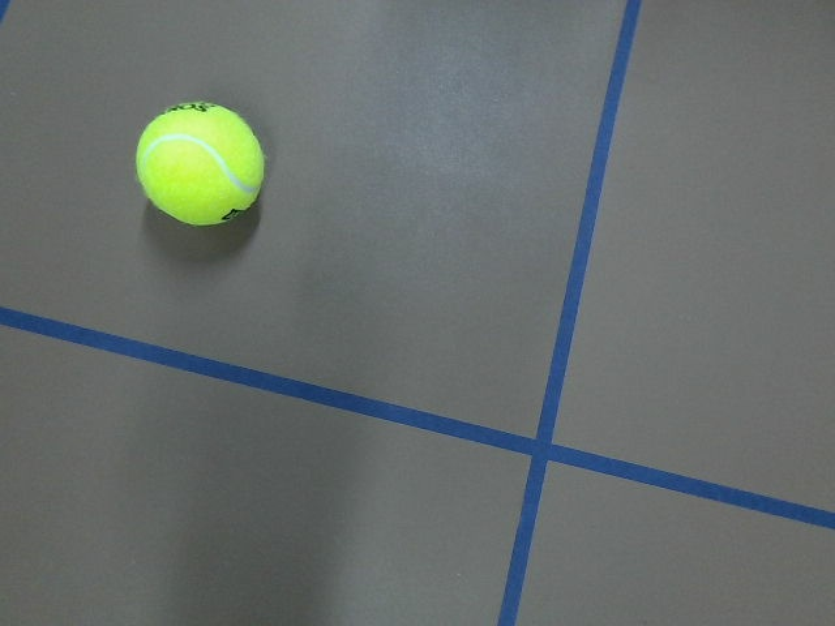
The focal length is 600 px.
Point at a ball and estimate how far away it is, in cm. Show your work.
Location: (198, 150)
Edges: (136, 163), (262, 163)
Apparent size = 262 − 136 = 126 px
Real size ≈ 6.6 cm
Depth = focal length × real size / apparent size = 600 × 6.6 / 126 = 31.4 cm
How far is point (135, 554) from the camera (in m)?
0.341
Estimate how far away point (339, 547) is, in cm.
35.0
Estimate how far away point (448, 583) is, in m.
0.352
